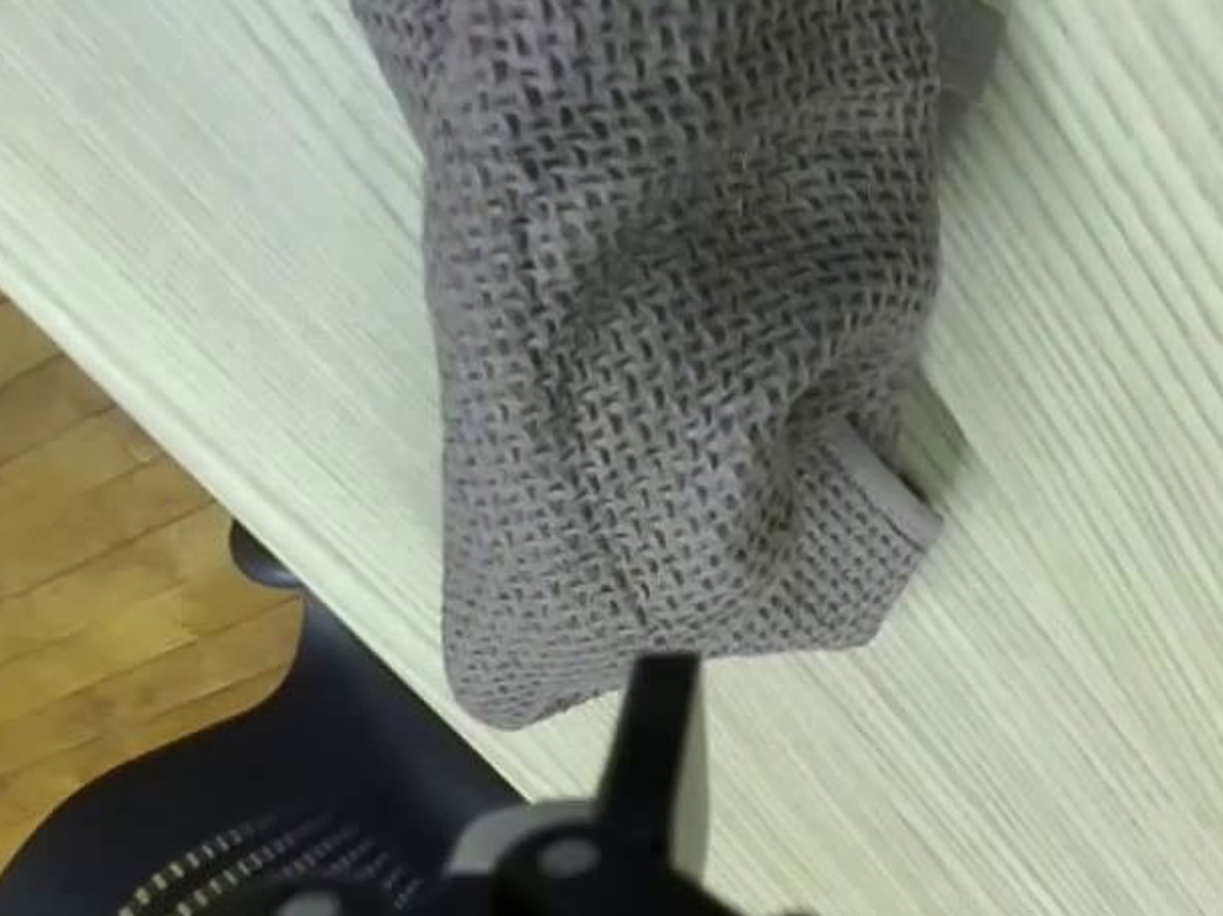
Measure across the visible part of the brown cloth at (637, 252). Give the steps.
Real span ≈ 8.8 cm
Opposite edges: (425, 284), (938, 207)
Span in pixels = sqrt((938 - 425)^2 + (284 - 207)^2) = 519 px
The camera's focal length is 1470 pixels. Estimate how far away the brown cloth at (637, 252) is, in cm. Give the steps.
Depth = focal length * real span / span in pixels = 1470 * 8.8 / 519 = 24.9 cm
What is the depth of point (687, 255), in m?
0.243
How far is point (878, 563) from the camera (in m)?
0.328
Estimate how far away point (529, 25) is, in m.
0.208
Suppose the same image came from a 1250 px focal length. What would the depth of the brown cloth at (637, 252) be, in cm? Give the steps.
Depth = focal length * real span / span in pixels = 1250 * 8.8 / 519 = 21.2 cm
